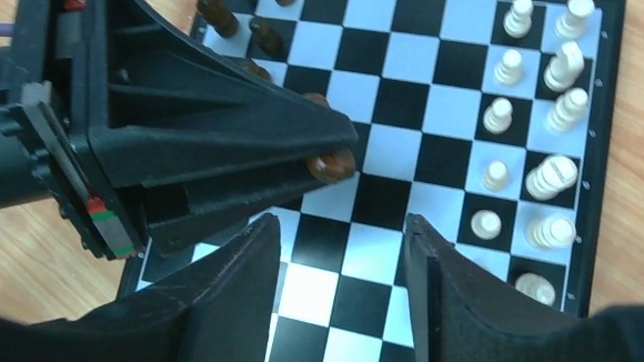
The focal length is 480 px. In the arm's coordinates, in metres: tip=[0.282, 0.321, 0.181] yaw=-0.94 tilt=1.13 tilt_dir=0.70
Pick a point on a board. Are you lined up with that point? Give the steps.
Board: at (395, 39)
Where the gripper would land if lowered straight down: (386, 256)
Offset right in the image ≈ 0.008 m
Offset up in the image ≈ 0.139 m
Image right, in the arm's axes = (cos(yaw), sin(yaw)) = (cos(-0.94), sin(-0.94)) = (0.590, -0.808)
Image up, in the arm's axes = (-sin(yaw), cos(yaw)) = (0.808, 0.590)
Move = offset right × image right + offset up × image up = 0.008 × (0.590, -0.808) + 0.139 × (0.808, 0.590) = (0.117, 0.076) m
Goal = tip + move = (0.282, 0.321) + (0.117, 0.076) = (0.399, 0.397) m
Distance to move = √(0.117² + 0.076²) = 0.140 m
Lined up (within 0.02 m)? 0.140 ≥ 0.02, so no
